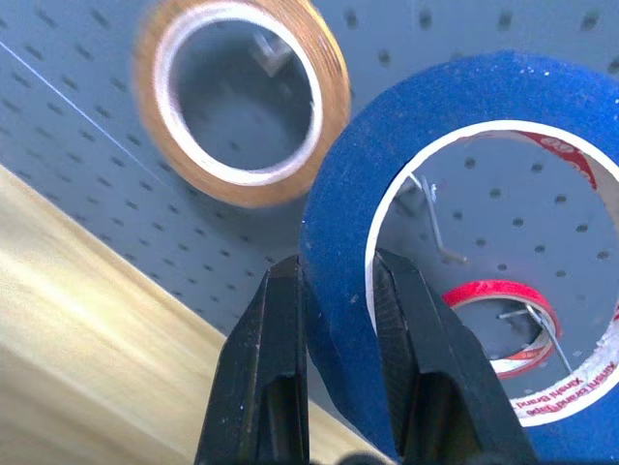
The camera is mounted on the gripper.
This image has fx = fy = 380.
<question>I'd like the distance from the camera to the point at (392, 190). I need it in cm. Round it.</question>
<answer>9</answer>
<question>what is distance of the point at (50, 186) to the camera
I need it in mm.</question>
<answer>276</answer>
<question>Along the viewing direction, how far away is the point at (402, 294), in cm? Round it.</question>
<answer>7</answer>
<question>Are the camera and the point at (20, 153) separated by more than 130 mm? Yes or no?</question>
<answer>yes</answer>
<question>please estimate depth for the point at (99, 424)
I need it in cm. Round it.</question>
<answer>25</answer>
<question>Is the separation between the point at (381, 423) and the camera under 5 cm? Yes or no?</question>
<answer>no</answer>
